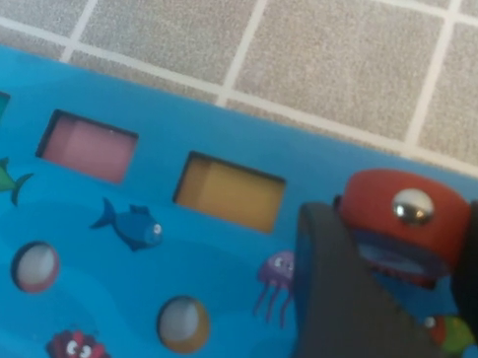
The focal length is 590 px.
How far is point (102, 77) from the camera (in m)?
0.163
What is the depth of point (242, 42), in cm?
16.5
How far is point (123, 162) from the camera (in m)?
0.155
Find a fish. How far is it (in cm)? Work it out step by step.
Position in the image: (134, 225)
Edges: (104, 212), (161, 239)
Size in pixels = √((161 - 104)² + (239 - 212)²) = 63 px
True size ≈ 1.6 cm
Depth = focal length × true size / size in pixels = 590 × 1.6 / 63 = 15.0 cm
